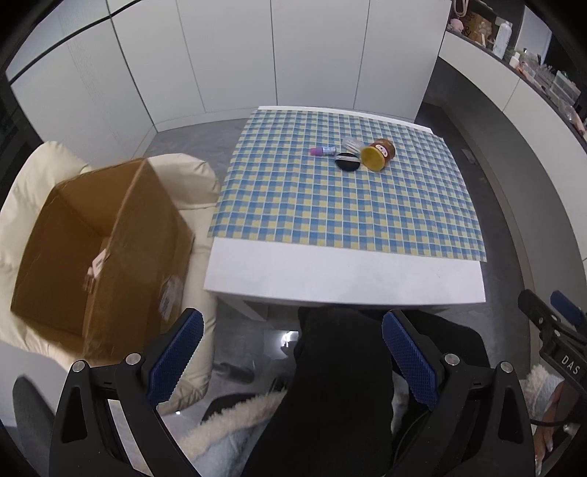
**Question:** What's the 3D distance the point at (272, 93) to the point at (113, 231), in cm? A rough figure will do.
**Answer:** 129 cm

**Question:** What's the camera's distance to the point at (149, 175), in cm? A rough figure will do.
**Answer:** 25 cm

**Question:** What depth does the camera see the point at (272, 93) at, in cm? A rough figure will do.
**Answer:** 110 cm

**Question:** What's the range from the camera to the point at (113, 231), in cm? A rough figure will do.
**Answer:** 19 cm

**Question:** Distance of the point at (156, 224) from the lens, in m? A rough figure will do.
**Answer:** 0.28 m

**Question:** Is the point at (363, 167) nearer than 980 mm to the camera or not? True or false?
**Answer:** True

